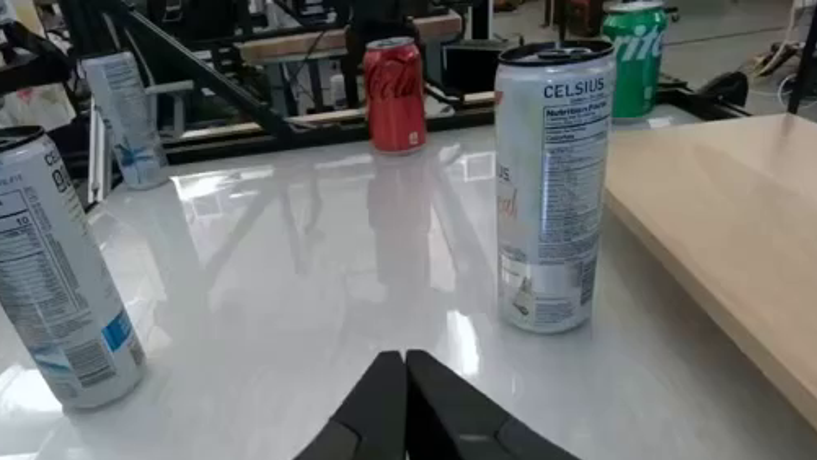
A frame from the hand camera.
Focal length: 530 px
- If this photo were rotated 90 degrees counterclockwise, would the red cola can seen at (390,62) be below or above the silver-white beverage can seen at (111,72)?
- Above
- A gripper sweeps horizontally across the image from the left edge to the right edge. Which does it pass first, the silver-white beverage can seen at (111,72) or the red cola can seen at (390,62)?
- The silver-white beverage can
